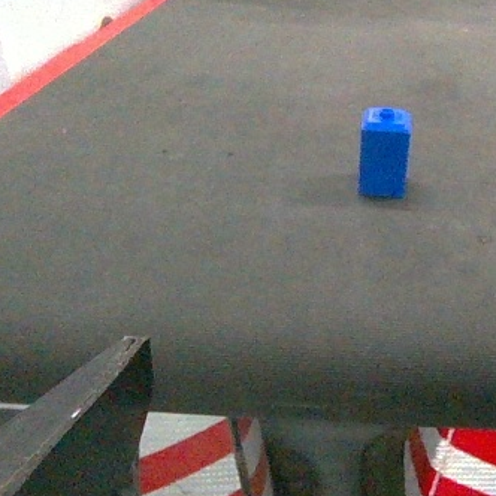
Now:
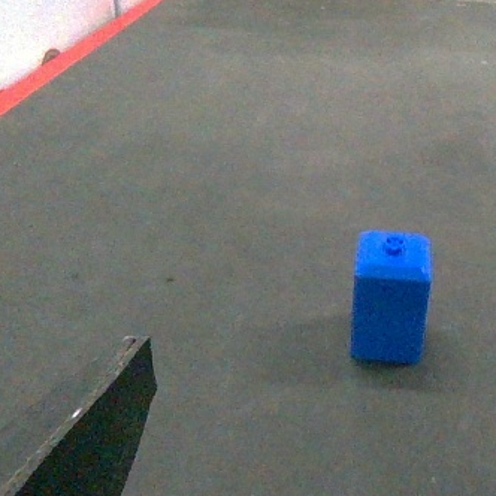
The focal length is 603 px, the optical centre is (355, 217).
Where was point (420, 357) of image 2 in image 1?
[404, 194]
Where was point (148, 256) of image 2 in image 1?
[212, 142]
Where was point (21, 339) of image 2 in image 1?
[135, 183]
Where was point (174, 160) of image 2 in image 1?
[220, 90]
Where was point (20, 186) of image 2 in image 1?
[108, 103]
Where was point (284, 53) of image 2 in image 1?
[298, 21]
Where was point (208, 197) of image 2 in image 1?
[250, 111]
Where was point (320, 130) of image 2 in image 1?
[331, 73]
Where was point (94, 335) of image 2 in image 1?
[184, 181]
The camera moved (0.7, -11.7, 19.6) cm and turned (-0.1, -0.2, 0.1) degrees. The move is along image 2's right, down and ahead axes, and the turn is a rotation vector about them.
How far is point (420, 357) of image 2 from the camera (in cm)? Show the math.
Match in image 1: (404, 194)
Lens distortion: small
Corrected for the turn = (404, 194) rotated by (0.1, 0.2, -0.1) degrees = (406, 193)
Parallax in y = 193 - 357 = -164 px
Pixels from centre = 193 - 217 = -24 px
Depth = (focal length * move down - pixels from centre * move ahead) / parallax = (603 * (-11.7) - (-24) * 19.6) / (-164) = (-7055.1 - (-470.4)) / (-164) = -6584.7 / (-164) = 40.2 cm
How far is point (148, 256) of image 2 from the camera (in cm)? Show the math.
Match in image 1: (212, 142)
Lens distortion: small
Corrected for the turn = (212, 142) rotated by (0.1, 0.2, -0.1) degrees = (214, 141)
Parallax in y = 141 - 256 = -115 px
Pixels from centre = 141 - 217 = -76 px
Depth = (focal length * move down - pixels from centre * move ahead) / parallax = (603 * (-11.7) - (-76) * 19.6) / (-115) = (-7055.1 - (-1489.6)) / (-115) = -5565.5 / (-115) = 48.4 cm
